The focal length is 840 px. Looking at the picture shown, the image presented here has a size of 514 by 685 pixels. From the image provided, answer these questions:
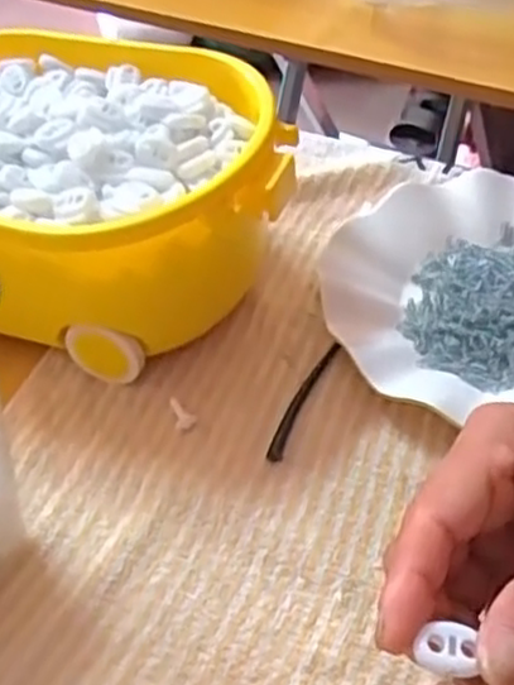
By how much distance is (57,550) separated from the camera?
14.55 inches

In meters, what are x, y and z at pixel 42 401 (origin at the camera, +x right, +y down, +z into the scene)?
(-0.106, 0.028, 0.427)

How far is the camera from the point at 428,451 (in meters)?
0.382

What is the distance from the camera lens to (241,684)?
0.323 metres

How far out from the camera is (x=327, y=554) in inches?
13.93

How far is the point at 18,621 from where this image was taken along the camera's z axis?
348mm

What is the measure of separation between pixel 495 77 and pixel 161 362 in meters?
0.356

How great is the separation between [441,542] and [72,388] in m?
0.227

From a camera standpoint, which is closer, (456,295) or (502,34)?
(456,295)

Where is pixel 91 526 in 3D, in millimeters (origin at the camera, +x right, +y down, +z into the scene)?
(-72, 79, 377)

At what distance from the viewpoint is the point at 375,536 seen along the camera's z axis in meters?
0.359

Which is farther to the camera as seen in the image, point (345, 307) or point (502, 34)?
point (502, 34)

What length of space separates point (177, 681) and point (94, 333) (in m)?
0.162

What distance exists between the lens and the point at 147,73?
464 mm

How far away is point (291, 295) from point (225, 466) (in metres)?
0.111

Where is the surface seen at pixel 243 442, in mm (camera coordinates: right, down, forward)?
(-6, 46, 397)

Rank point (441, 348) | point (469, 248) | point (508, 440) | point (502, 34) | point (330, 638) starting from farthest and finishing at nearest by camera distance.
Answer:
1. point (502, 34)
2. point (469, 248)
3. point (441, 348)
4. point (330, 638)
5. point (508, 440)

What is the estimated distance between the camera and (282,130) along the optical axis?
1.331ft

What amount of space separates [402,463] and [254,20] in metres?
0.466

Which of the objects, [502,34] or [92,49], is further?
[502,34]

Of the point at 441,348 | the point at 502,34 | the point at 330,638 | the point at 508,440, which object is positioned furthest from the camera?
the point at 502,34

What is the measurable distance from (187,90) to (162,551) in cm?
23.4

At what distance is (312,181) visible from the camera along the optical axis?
0.521m
